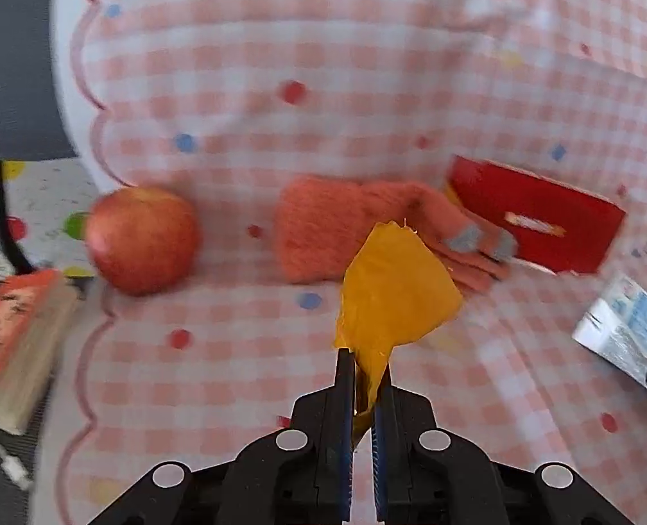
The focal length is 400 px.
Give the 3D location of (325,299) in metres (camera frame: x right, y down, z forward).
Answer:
(0.001, 0.024, 0.255)

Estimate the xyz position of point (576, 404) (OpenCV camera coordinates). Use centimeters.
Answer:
(15.3, 8.8, 19.4)

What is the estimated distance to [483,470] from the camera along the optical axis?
6.2cm

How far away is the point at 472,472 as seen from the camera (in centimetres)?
6.1

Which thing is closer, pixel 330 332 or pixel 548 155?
pixel 330 332

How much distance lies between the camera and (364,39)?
199 mm

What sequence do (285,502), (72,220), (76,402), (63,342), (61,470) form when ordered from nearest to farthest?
(285,502), (61,470), (76,402), (63,342), (72,220)

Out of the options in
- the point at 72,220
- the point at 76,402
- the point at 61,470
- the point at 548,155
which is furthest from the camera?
the point at 72,220

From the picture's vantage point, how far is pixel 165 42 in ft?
0.632

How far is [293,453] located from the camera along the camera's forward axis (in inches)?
2.71

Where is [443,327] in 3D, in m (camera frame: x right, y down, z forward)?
(0.078, 0.043, 0.249)

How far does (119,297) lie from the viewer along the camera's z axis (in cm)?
24.5

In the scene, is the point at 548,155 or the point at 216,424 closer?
the point at 216,424

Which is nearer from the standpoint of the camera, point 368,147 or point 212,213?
point 368,147

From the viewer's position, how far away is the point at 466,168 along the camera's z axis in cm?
27.6

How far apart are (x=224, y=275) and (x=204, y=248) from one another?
36 millimetres

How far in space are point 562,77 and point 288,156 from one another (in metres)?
0.212

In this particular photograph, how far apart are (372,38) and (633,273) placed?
1.139 feet

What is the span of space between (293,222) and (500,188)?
0.156m

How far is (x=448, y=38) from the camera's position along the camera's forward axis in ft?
0.675

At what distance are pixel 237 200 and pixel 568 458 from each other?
0.268 metres

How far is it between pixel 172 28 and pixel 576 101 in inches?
11.55

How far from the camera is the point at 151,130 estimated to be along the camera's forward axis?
0.229 metres
